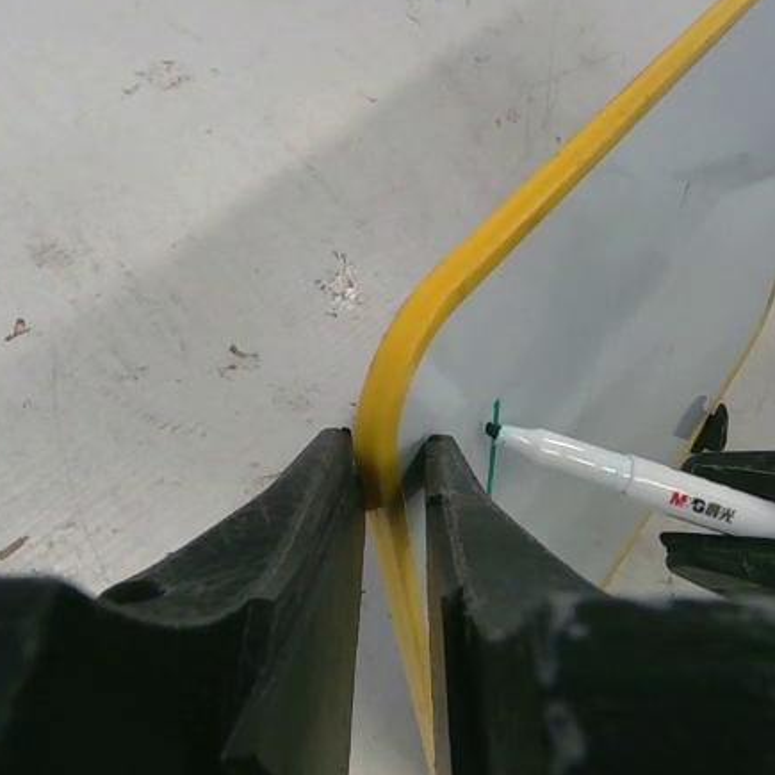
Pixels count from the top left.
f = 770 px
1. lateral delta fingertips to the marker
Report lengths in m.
Right 0.063 m.
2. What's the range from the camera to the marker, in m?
0.163 m.
